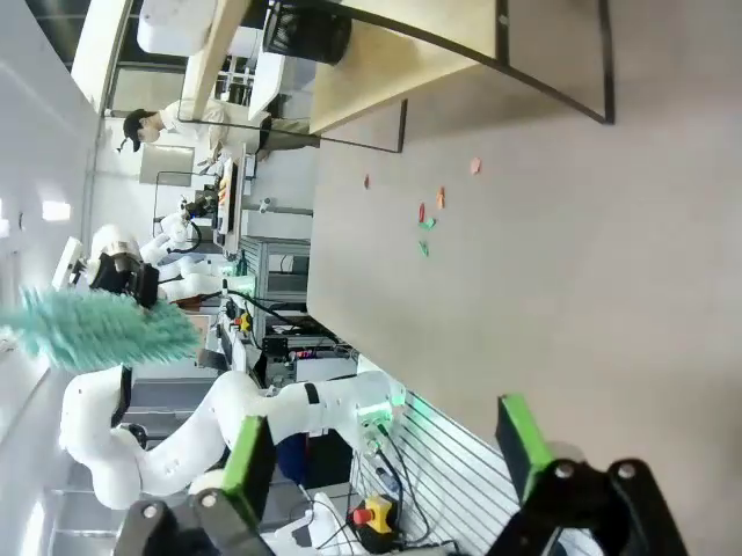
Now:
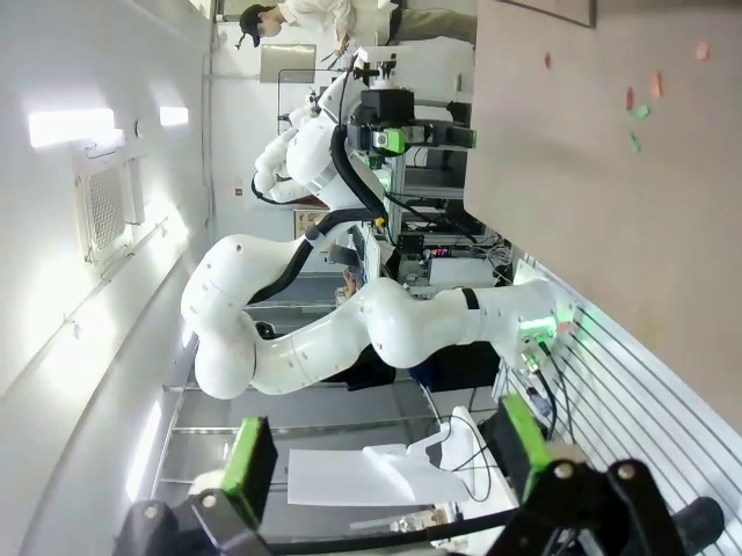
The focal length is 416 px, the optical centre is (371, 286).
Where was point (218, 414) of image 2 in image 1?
[99, 517]
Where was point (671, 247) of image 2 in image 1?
[454, 330]
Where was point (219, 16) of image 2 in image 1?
[108, 111]
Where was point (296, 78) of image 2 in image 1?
[172, 180]
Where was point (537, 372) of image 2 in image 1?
[379, 452]
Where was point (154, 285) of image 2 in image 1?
[33, 381]
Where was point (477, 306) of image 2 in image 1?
[317, 397]
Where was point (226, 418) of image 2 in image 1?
[107, 522]
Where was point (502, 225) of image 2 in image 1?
[335, 324]
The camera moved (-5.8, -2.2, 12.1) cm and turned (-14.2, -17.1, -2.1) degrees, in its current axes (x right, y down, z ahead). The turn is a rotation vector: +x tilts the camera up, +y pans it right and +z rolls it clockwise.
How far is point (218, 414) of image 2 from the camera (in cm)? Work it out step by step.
Match in image 1: (99, 517)
Lens distortion: too large to triangulate
Depth by eye ≈ 353.7 cm
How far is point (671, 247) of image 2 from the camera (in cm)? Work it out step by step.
Match in image 1: (454, 330)
Lens distortion: too large to triangulate
Depth by eye ≈ 36.7 cm
